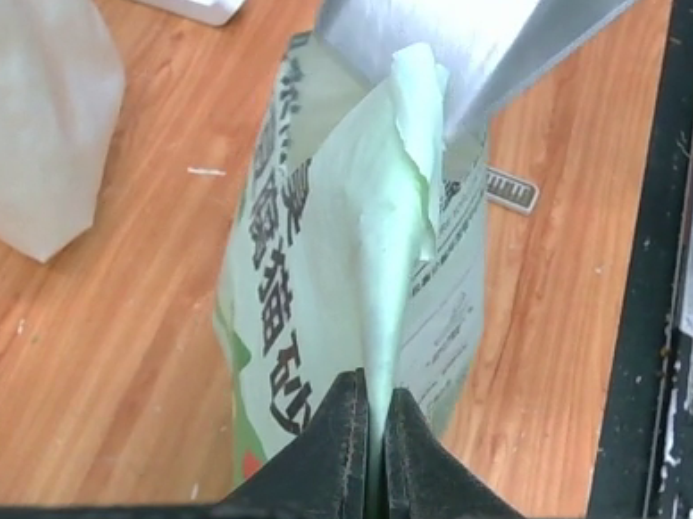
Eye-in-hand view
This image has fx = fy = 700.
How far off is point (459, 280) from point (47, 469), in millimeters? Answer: Best guess: 301 millimeters.
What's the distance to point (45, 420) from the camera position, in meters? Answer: Maybe 0.400 meters.
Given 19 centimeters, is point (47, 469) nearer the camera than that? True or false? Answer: False
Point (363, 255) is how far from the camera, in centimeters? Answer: I'd say 13.9 centimeters.
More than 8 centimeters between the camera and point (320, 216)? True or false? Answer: True
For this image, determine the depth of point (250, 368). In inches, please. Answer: Maybe 8.0 inches.
